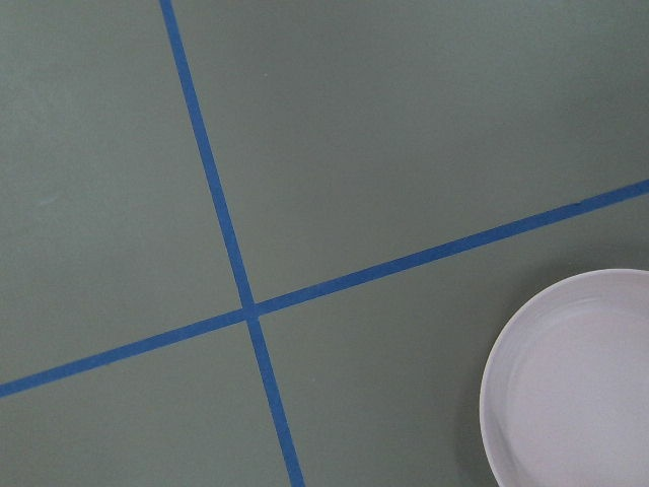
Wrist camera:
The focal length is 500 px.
Q: How far back from the lens is point 449,186, in cm? Format: JSON
A: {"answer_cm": 38.4}
Q: How far into the scene is point 229,241, counting from the camera, in cm? Format: JSON
A: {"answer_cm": 39.0}
Q: Tell me the distance from the viewpoint to point 443,23. Measure in cm. Format: JSON
A: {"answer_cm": 40.5}
Q: At what distance from the camera does point 381,280 appear, in cm? Format: JSON
A: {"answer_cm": 37.6}
Q: How far is point 381,280 to point 118,146, in cm? Format: JSON
A: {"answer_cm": 24.5}
Q: please estimate depth for point 124,230
Measure in cm. Format: JSON
A: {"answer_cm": 39.7}
Q: What's the depth of point 118,146 in this frame, in cm? Format: JSON
A: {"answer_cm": 40.9}
Q: How far does the camera sit from point 531,111, in cm? Format: JSON
A: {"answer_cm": 38.8}
